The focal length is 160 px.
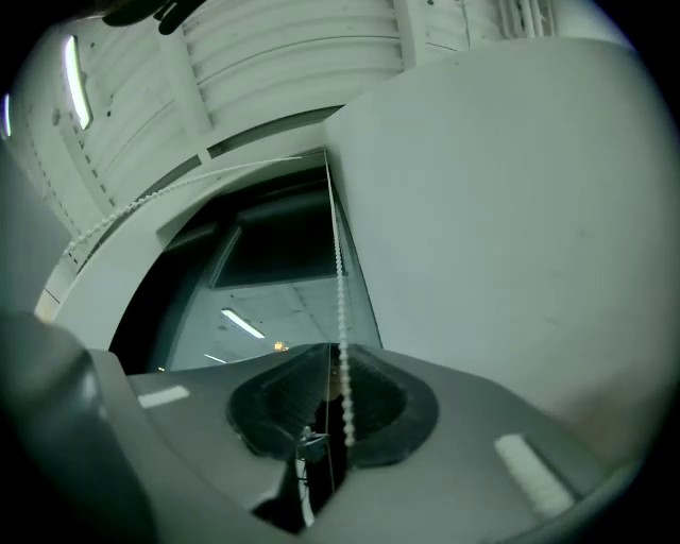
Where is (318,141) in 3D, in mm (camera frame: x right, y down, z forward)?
(-125, -772, 833)

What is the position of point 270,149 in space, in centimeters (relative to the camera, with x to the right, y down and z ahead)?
(-42.7, -74.2, 82.8)

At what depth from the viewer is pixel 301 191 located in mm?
1029

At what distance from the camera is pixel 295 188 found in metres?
1.010

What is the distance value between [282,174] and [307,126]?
345 mm

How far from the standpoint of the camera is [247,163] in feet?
2.769

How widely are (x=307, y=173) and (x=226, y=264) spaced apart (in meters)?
0.761

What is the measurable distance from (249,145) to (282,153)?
0.757 ft

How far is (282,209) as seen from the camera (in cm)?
103.9

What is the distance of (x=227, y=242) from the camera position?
91.9 centimetres

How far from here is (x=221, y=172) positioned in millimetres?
888

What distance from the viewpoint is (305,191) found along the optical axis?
1.033 m

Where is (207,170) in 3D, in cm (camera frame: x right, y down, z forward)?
(-86.9, -64.6, 79.2)

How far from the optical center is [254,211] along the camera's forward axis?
3.453ft

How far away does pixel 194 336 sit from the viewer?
55.5cm

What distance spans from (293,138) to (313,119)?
0.872 feet
